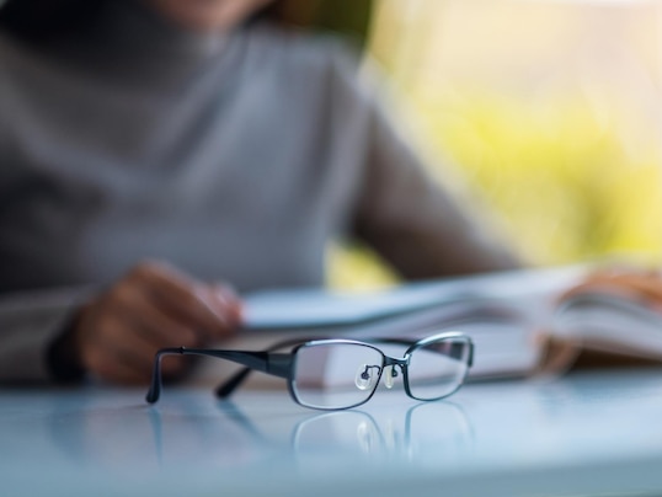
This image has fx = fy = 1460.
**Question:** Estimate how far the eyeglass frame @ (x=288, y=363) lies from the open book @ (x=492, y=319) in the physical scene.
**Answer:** 22.5cm

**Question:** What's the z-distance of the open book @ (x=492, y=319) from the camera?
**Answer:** 94.6cm

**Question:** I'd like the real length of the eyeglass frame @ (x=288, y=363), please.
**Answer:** 16.7cm

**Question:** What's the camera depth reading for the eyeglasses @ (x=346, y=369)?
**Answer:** 84.5cm

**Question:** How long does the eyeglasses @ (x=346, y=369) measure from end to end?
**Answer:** 17.4cm

